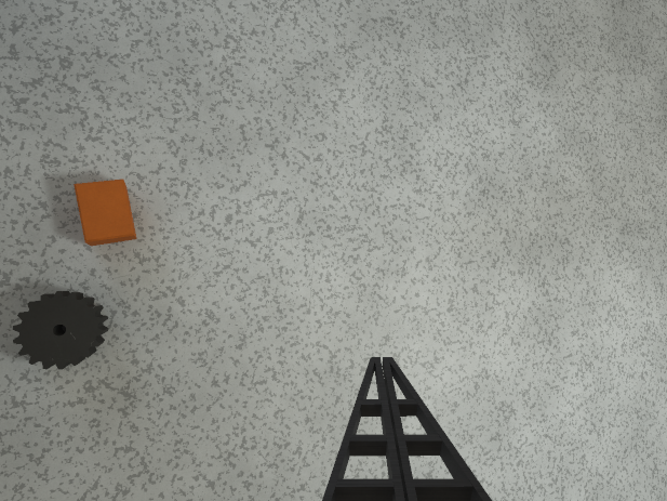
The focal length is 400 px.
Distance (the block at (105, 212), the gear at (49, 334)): 71 millimetres
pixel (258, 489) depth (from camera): 264 millimetres
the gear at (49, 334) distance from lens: 213 millimetres
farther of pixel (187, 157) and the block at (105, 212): pixel (187, 157)
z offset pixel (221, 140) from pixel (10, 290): 52 millimetres
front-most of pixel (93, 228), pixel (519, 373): pixel (93, 228)
